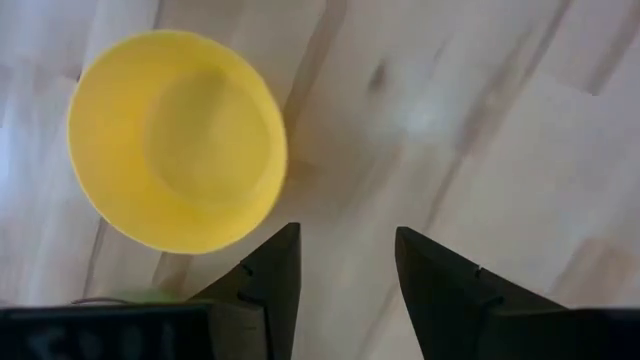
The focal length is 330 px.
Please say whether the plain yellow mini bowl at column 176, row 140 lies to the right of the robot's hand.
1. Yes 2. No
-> 2. No
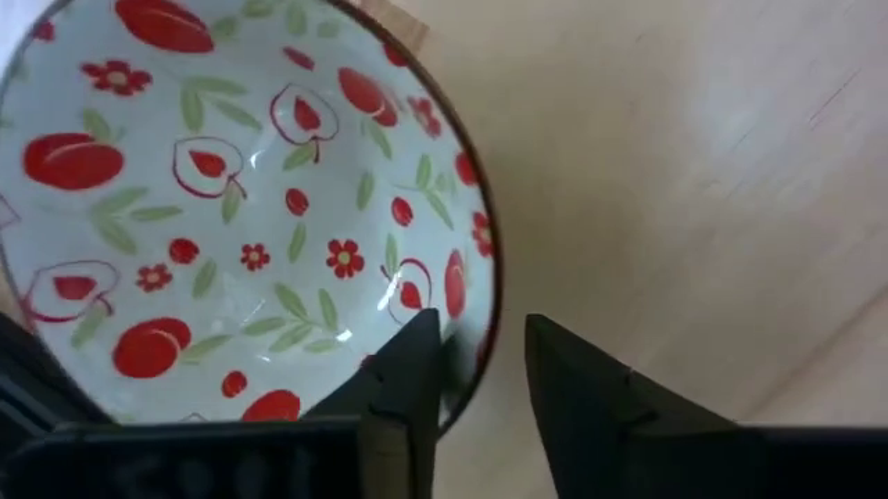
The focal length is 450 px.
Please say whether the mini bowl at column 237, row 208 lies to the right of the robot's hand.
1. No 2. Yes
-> 1. No
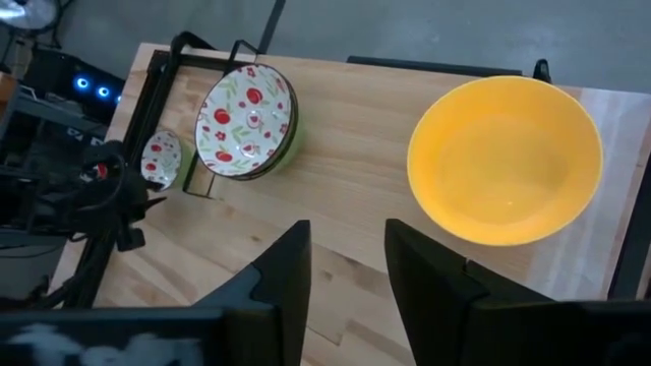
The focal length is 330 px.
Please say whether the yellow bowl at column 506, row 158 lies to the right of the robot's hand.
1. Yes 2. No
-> 1. Yes
